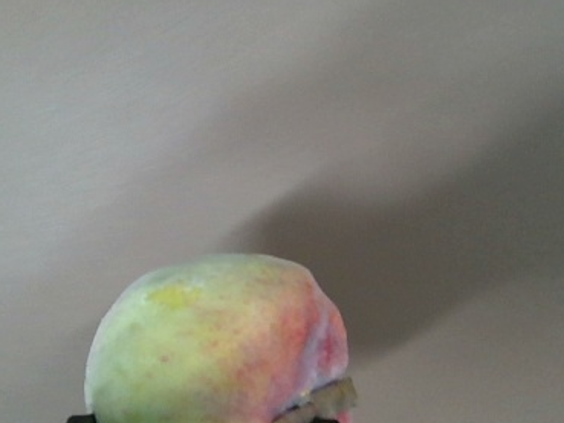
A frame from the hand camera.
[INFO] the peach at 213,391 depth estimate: 0.133 meters
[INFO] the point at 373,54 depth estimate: 0.233 meters
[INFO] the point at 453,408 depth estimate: 0.264 meters
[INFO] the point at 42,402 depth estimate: 0.272 meters
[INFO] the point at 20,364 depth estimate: 0.269 meters
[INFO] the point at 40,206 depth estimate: 0.253 meters
